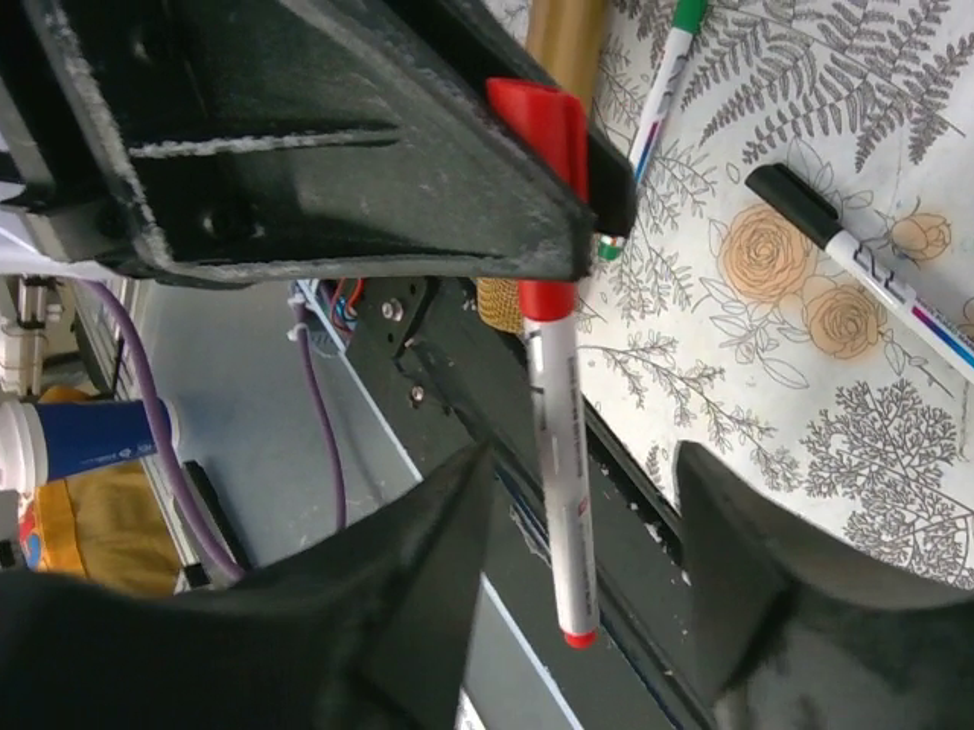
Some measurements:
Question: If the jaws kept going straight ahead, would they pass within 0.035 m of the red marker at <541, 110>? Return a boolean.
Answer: False

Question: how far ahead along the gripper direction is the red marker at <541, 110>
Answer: Approximately 1.7 cm

